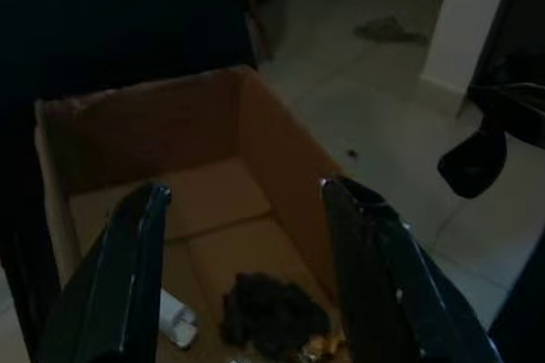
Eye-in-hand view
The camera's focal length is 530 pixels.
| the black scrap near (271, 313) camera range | 21.2 inches |
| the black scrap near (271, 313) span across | 4.0 inches |
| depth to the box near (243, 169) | 31.3 inches |
